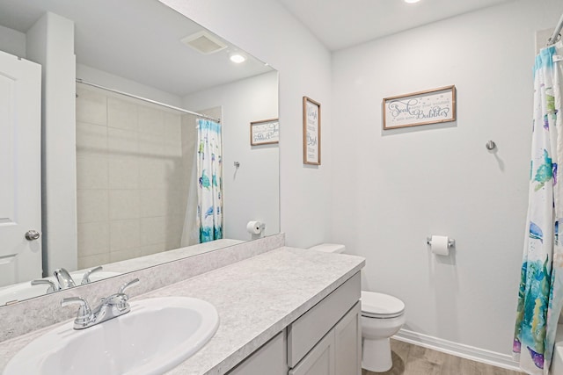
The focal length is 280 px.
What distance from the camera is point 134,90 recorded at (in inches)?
43.4

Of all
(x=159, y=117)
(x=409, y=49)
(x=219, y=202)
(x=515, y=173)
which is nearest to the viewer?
(x=159, y=117)

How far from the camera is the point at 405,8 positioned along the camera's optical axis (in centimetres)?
198

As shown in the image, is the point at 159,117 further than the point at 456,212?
No

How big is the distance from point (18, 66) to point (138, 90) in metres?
0.37

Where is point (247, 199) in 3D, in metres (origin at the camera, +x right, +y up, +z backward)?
(-0.20, -0.07, -1.67)

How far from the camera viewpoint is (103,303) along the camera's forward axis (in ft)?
2.75

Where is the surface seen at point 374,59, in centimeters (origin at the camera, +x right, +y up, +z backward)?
(78, 108, -240)

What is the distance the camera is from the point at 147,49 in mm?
1154

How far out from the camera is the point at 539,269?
1608 mm

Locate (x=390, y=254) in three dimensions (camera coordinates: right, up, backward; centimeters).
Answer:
(90, -55, -234)

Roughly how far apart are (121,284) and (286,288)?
597mm

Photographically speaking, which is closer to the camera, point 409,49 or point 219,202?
point 219,202

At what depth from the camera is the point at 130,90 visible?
43.0 inches

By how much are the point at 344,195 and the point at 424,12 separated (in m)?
1.50

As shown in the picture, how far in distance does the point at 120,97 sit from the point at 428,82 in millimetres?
2100

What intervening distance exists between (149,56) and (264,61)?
796 mm

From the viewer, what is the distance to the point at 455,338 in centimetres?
208

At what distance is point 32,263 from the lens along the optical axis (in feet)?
2.69

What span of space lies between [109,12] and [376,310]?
2.10m

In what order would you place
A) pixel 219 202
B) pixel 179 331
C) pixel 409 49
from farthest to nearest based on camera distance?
pixel 409 49 > pixel 219 202 > pixel 179 331

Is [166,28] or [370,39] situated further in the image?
[370,39]

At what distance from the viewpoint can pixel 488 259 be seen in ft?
6.48
